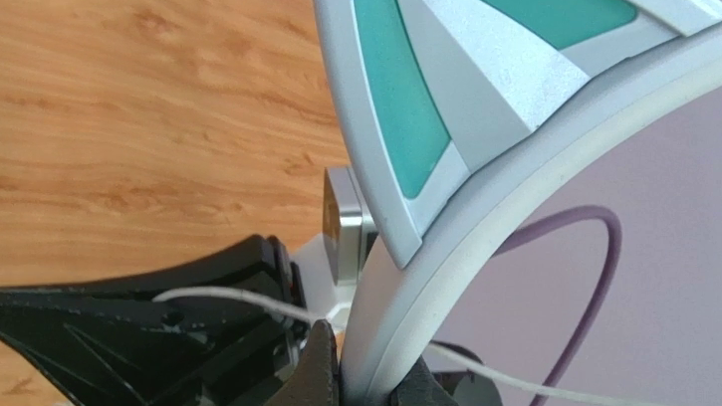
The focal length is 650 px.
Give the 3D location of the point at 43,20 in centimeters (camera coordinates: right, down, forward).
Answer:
(-27.9, -15.9, 58.4)

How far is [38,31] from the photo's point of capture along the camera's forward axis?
579 millimetres

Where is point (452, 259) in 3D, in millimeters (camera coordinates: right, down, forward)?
(13, 8, 93)

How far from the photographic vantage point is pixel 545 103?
8.7 centimetres

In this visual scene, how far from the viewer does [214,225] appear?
0.69 m

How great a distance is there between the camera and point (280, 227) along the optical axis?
2.519 feet

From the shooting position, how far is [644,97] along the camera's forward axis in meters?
0.08

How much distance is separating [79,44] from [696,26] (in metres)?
0.62

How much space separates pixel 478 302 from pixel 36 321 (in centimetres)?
69.6

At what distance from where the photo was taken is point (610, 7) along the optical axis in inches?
3.32

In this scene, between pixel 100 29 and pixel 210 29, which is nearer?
pixel 100 29

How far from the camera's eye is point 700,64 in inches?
3.24

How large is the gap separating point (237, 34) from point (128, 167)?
23.6 centimetres

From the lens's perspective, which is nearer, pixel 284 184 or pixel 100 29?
pixel 100 29

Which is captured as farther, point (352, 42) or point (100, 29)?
point (100, 29)

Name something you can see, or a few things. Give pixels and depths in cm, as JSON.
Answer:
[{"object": "pale headband", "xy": [564, 132], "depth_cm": 8.6}, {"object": "pointed cat ear", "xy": [443, 58], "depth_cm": 8.7}]

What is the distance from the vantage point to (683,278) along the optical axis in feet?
2.38

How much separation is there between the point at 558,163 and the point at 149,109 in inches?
24.47
